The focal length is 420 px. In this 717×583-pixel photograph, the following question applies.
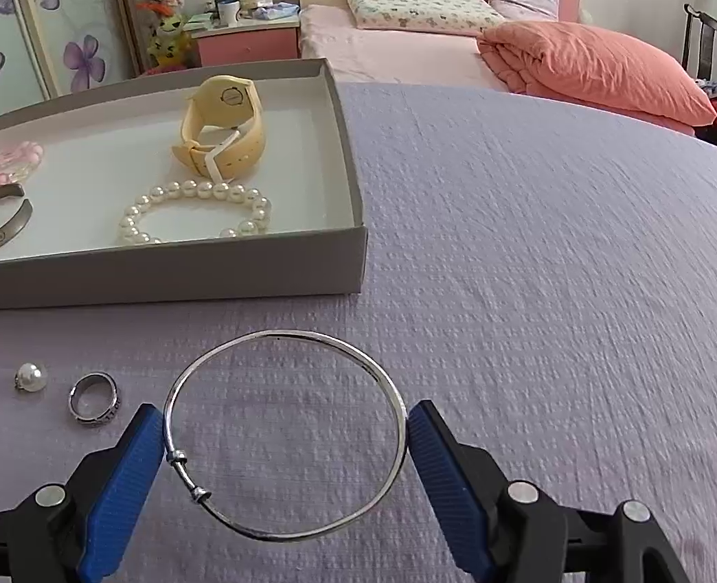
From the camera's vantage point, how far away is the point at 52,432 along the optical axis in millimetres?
122

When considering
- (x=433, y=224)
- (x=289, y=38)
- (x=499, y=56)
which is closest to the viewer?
(x=433, y=224)

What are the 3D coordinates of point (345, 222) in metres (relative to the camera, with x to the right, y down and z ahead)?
(-0.006, -0.032, 0.196)

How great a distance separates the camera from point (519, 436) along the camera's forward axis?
0.451 feet

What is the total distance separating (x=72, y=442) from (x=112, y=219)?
128 millimetres

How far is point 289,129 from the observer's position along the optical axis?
263 mm

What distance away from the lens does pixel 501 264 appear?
0.193 m

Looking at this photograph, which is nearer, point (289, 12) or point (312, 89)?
point (312, 89)

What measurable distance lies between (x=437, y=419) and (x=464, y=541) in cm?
3.3

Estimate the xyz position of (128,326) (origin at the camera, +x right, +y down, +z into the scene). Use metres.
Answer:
(-0.095, 0.014, 0.157)

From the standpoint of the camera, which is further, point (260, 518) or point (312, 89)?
point (312, 89)

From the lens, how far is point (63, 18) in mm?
1063

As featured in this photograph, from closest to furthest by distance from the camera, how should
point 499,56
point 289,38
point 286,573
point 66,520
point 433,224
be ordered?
point 66,520 < point 286,573 < point 433,224 < point 499,56 < point 289,38

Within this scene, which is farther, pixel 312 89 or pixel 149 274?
pixel 312 89

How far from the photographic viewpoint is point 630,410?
0.145 meters

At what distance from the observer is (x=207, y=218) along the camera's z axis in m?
0.199

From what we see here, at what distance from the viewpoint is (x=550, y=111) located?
13.03 inches

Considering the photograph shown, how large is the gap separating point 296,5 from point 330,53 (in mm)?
681

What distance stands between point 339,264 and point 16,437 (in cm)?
14.6

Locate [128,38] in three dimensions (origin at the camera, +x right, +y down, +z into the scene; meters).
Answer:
(-1.110, -1.324, 1.647)

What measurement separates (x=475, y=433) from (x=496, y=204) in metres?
0.135

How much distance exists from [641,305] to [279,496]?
191 mm

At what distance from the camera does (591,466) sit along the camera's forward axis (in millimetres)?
130
